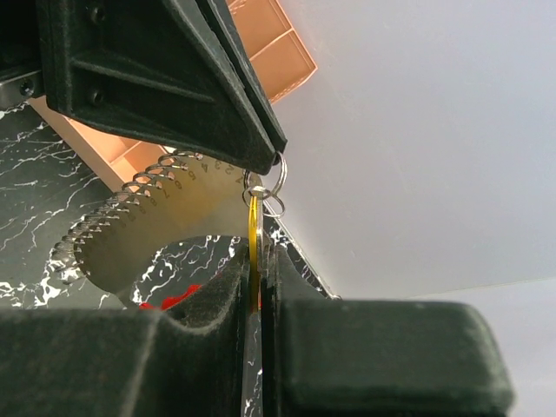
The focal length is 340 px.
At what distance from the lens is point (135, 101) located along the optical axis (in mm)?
135

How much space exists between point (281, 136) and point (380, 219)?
0.672 metres

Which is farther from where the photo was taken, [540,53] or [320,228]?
[320,228]

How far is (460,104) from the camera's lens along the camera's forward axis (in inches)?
23.38

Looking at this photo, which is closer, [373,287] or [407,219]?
[407,219]

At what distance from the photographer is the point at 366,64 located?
0.619 metres

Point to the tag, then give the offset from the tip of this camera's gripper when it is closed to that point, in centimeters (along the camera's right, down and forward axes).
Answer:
(254, 233), offset (-0.1, -0.9, -2.3)

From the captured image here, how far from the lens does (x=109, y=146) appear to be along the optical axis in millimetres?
540

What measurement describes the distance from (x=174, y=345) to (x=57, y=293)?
0.499 m

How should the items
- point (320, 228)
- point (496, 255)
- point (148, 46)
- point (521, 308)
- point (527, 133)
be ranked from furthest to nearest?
1. point (320, 228)
2. point (496, 255)
3. point (521, 308)
4. point (527, 133)
5. point (148, 46)

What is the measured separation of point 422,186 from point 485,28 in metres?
0.290

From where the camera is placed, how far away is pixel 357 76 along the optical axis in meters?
0.635

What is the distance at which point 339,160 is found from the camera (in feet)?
2.419

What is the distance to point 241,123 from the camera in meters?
0.131

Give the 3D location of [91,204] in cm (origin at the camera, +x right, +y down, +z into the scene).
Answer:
(-28.4, -1.1, 51.6)

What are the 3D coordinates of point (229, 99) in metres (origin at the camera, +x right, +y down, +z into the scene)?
(-0.018, -0.042, 0.126)

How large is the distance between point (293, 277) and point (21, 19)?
0.126m

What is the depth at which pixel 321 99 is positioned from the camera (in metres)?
0.683
